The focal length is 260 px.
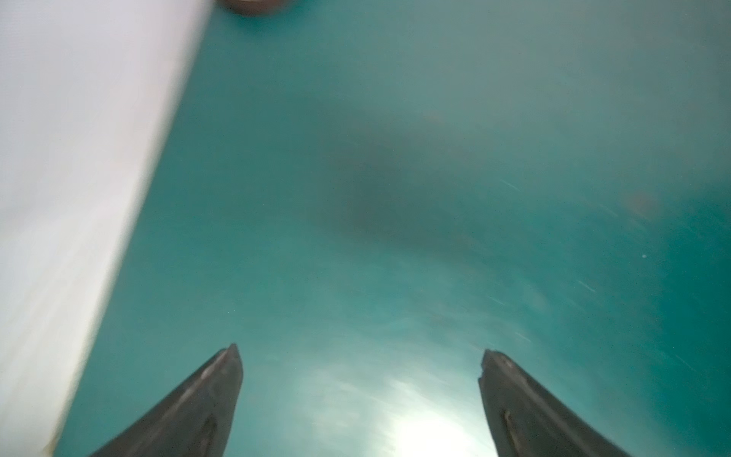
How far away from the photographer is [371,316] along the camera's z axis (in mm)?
197

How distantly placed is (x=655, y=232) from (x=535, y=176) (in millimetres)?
85

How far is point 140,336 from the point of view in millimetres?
222

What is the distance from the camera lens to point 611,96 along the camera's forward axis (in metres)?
0.197

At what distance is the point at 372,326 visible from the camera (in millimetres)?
196

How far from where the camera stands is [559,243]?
7.36 inches

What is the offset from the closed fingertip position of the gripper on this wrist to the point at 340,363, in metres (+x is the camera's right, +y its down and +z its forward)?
(-0.018, 0.049, 0.100)

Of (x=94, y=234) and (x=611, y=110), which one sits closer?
(x=611, y=110)

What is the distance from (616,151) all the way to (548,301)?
11.8cm

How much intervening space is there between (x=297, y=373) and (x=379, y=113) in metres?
0.210

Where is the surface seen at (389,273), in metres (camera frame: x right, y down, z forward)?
(0.020, 0.036, 0.200)

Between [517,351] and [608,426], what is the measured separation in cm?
6.6

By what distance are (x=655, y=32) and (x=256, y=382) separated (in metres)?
0.406

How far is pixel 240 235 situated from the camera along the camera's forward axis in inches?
8.78

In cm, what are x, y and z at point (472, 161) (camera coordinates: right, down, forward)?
(8.8, -4.7, 20.5)

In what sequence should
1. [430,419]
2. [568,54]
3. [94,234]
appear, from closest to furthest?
[430,419] → [568,54] → [94,234]

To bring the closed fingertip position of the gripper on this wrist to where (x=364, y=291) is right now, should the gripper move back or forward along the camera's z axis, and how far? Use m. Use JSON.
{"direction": "forward", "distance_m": 0.106}

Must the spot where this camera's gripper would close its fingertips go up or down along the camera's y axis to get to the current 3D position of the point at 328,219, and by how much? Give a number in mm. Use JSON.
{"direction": "up", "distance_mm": 55}

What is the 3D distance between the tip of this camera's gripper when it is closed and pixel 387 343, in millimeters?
104

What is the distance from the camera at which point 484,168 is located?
0.203 meters

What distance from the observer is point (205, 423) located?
7.9cm

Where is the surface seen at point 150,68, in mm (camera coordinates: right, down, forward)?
(-215, -147, 257)

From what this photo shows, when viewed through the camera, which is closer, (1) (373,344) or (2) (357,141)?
(1) (373,344)

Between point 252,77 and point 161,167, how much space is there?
12.0 centimetres

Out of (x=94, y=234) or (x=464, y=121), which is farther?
(x=94, y=234)

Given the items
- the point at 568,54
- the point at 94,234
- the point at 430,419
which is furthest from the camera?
the point at 94,234

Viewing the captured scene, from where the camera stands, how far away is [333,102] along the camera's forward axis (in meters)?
0.231
